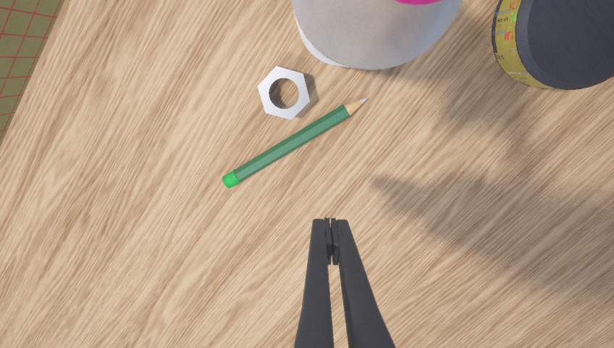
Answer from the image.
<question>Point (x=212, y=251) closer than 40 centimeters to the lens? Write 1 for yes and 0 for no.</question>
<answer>1</answer>
